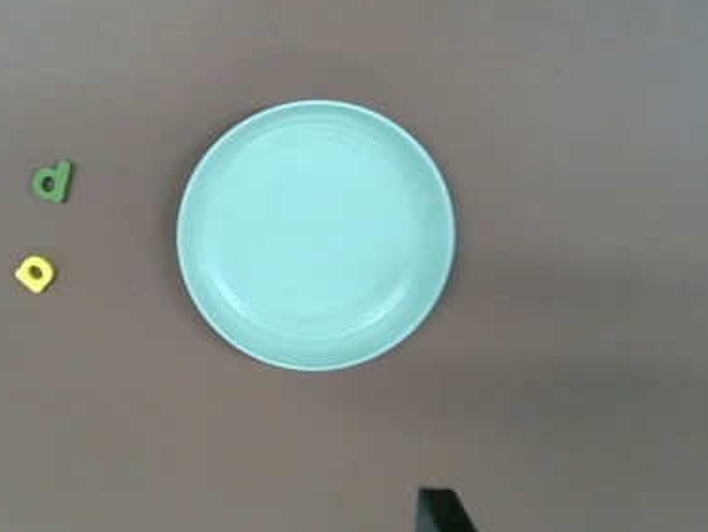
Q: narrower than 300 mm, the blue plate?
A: Yes.
